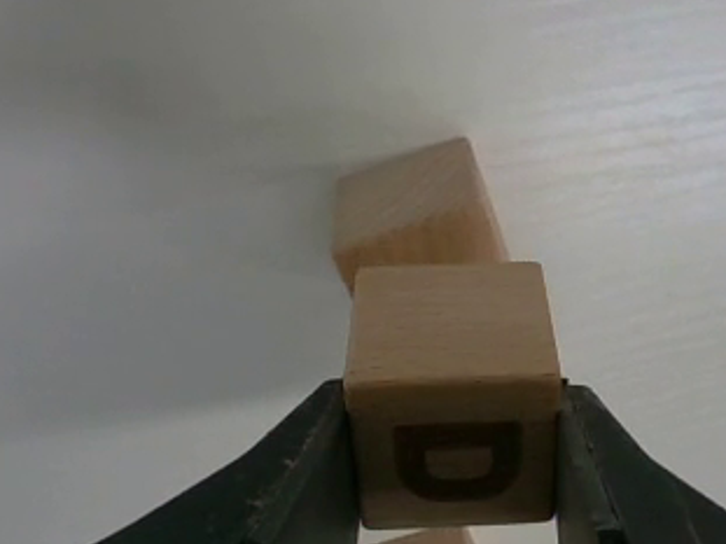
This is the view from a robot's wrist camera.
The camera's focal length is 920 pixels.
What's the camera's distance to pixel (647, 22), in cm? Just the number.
17.4
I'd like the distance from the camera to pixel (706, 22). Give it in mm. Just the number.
174
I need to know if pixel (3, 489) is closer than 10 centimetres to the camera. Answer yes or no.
no
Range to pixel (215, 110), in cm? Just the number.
18.6
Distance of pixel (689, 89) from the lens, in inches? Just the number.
7.1
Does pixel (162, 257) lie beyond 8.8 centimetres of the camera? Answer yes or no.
yes
